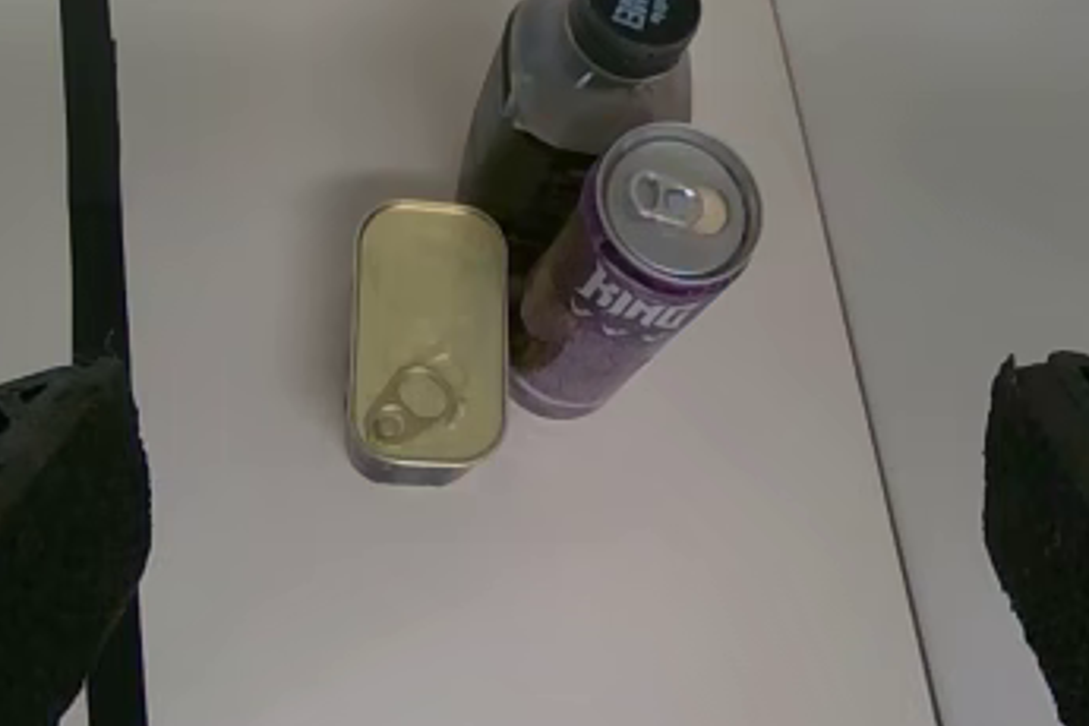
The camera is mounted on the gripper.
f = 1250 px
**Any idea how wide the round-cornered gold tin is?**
5.5 centimeters wide.

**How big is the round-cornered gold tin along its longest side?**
Probably 10.4 centimeters.

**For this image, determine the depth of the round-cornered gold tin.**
Looks like 45.2 centimeters.

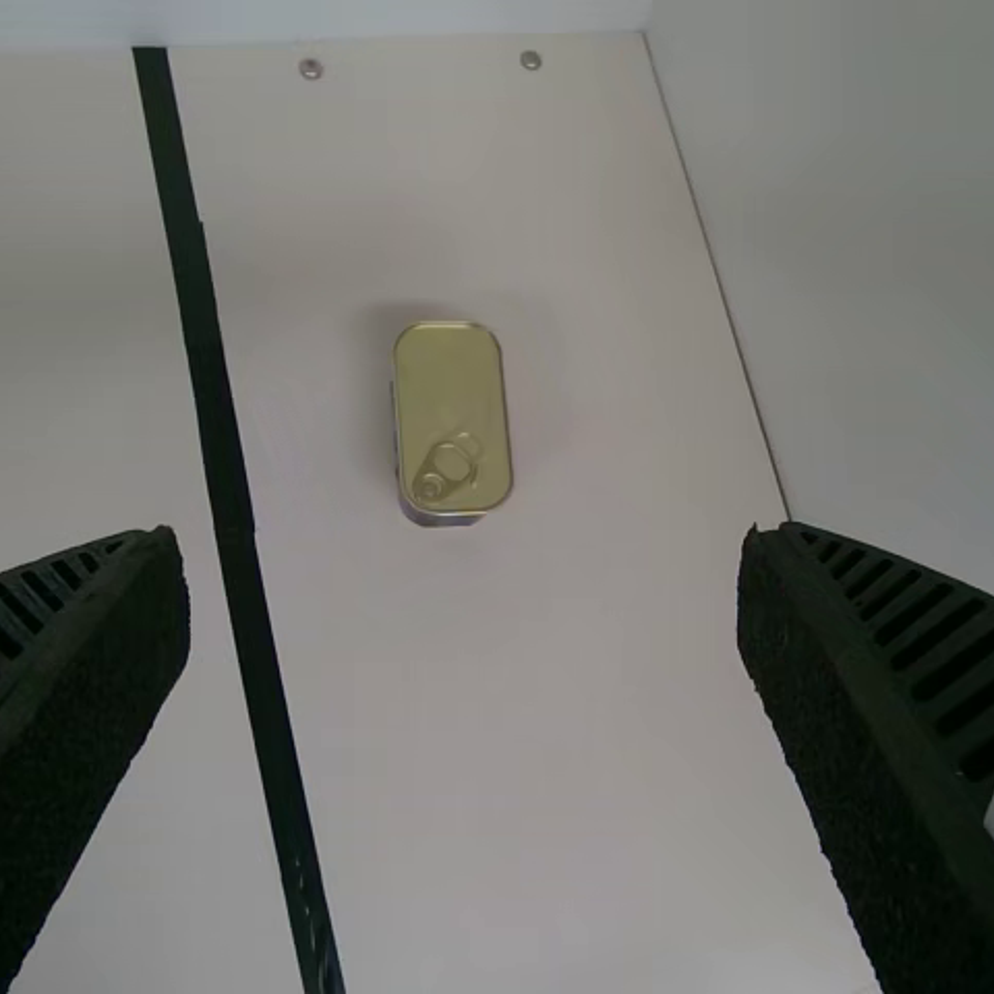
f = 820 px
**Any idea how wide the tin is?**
5.7 centimeters wide.

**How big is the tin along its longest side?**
Probably 10.4 centimeters.

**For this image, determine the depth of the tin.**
Looks like 40.7 centimeters.

